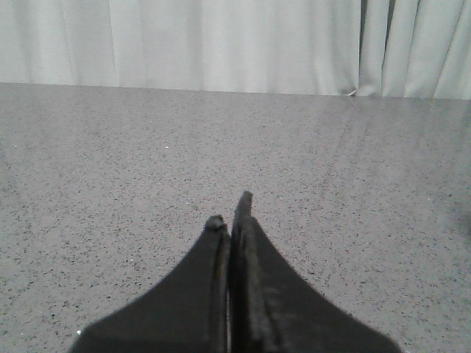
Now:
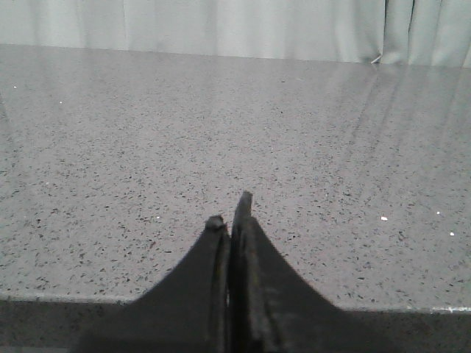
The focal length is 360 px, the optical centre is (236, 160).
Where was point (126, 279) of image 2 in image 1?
out of view
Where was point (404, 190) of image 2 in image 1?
[359, 263]
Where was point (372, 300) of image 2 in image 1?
out of view
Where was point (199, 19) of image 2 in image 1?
[185, 57]
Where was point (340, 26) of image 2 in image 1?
[318, 62]
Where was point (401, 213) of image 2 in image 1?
[354, 291]
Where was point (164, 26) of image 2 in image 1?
[152, 64]
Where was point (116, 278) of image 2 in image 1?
out of view
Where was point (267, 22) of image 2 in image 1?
[250, 59]
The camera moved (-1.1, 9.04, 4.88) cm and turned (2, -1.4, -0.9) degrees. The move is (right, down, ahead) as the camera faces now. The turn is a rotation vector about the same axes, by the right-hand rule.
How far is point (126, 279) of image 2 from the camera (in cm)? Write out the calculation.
Same point in image 1: out of view, so can't triangulate
Depth ≈ 19.7 cm
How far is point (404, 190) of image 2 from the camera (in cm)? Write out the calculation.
Same point in image 1: (359, 263)
Lens distortion: small
With the camera's turn undone = (359, 263) rotated by (-2, 1.4, 0.9) degrees = (369, 280)
Parallax in y = 280 − 190 = 90 px
Pixels from centre = 280 − 160 = 120 px
Depth = (focal length × move down − pixels from centre × move ahead) ÷ parallax = (360 × 9.04 − 120 × 4.88) ÷ 90 = (3254.4 − 585.6) ÷ 90 = 2668.8 ÷ 90 = 29.7 cm
